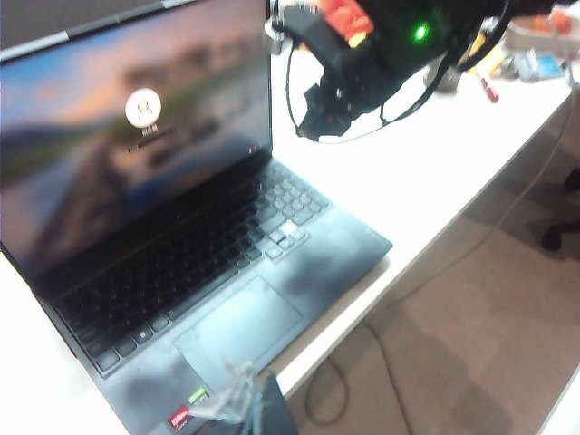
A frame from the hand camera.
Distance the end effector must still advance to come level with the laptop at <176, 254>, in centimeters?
35.2 cm
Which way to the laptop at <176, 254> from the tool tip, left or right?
left
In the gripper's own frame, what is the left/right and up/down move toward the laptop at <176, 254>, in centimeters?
14.2 cm left; 20.1 cm down
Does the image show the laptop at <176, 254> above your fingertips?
yes
